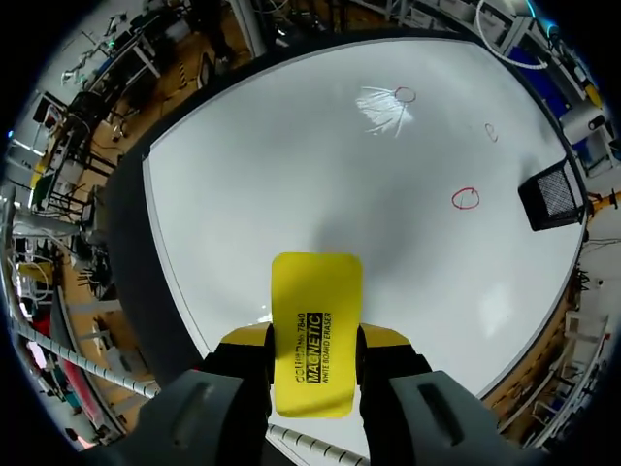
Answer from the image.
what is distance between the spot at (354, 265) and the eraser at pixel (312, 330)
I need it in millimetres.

39

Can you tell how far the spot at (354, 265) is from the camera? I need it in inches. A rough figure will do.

4

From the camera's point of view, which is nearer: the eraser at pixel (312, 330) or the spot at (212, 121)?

eraser at pixel (312, 330)

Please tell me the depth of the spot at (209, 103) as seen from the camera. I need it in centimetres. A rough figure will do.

23

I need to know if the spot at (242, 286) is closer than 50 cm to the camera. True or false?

True

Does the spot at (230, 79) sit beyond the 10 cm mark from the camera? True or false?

True

